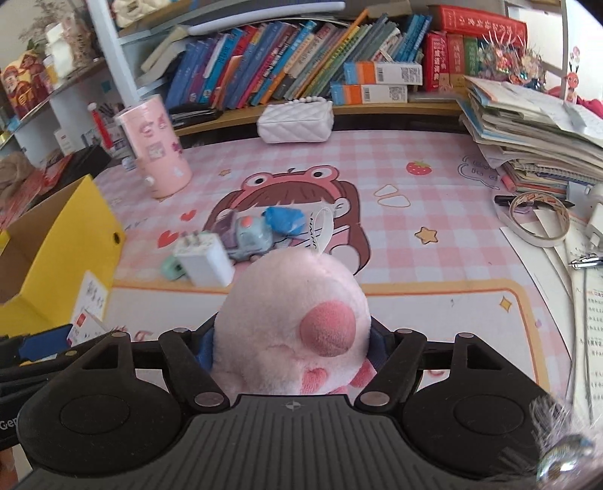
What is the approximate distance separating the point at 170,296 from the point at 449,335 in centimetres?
27.1

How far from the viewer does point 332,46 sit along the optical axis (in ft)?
1.420

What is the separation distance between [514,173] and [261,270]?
14.75 inches

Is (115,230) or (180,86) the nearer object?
(115,230)

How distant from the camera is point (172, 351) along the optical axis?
3.02 inches

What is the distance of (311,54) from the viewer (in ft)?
1.512

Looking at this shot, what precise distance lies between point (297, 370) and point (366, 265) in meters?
0.185

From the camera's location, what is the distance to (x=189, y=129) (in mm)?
558

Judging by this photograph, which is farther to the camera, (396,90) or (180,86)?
(180,86)

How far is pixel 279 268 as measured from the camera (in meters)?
0.101

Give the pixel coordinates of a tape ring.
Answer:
(535, 218)

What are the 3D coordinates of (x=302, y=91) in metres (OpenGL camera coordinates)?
(0.021, 0.332, -0.522)

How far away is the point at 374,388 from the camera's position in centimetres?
6.0

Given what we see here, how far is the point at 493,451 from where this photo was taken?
0.107 feet

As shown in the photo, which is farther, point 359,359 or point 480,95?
point 480,95

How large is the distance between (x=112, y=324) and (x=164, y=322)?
7.5 centimetres

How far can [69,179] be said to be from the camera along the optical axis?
1.854 feet

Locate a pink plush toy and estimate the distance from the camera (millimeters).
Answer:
(294, 317), 92 millimeters

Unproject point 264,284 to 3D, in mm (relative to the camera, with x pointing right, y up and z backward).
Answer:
(-10, -12, -99)
